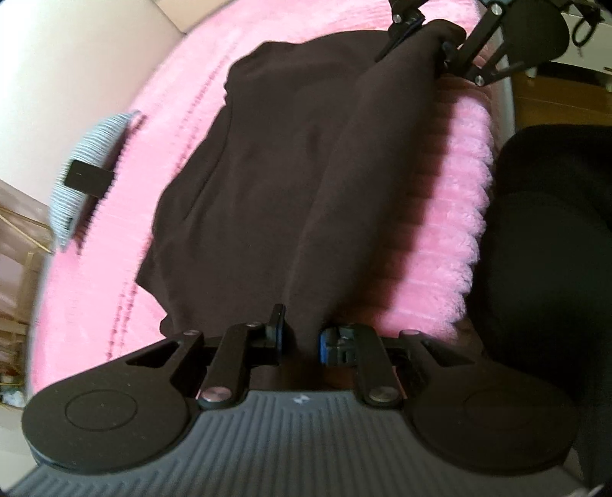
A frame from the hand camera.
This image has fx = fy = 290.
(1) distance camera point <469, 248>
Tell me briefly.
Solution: 14.5 centimeters from the camera.
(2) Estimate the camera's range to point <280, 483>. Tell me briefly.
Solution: 4.0 centimeters.
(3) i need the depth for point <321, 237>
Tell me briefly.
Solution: 12.2 centimeters, roughly.
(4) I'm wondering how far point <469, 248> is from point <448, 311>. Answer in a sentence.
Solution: That's roughly 3.8 centimeters.
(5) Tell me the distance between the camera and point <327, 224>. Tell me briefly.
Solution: 12.2 centimeters.
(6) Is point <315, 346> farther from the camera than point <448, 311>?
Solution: No
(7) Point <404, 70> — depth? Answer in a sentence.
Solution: I'd say 12.6 centimeters.
